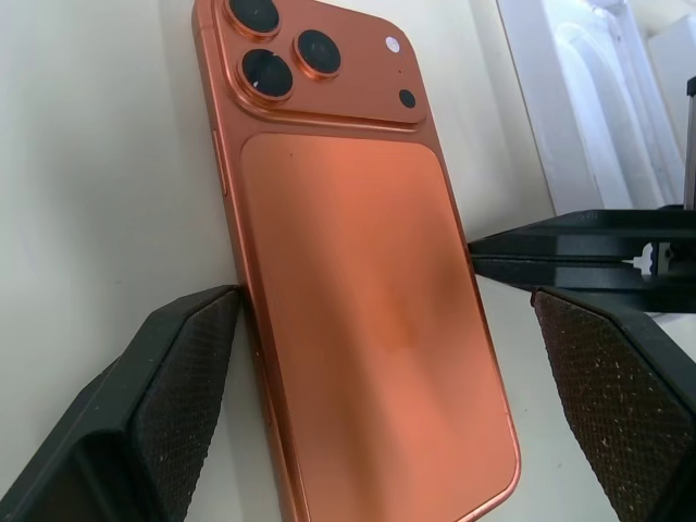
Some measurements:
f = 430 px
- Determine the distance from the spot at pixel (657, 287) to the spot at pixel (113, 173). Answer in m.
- About 0.148 metres.
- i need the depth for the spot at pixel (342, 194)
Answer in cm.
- Maybe 10.7 centimetres.
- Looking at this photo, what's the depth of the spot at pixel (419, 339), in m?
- The spot at pixel (419, 339) sits about 0.110 metres away.
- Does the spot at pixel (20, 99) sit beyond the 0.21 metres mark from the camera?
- No.
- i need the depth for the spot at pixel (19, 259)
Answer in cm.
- Somewhere near 8.3 centimetres.
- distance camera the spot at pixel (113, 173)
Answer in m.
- Close to 0.095 metres.
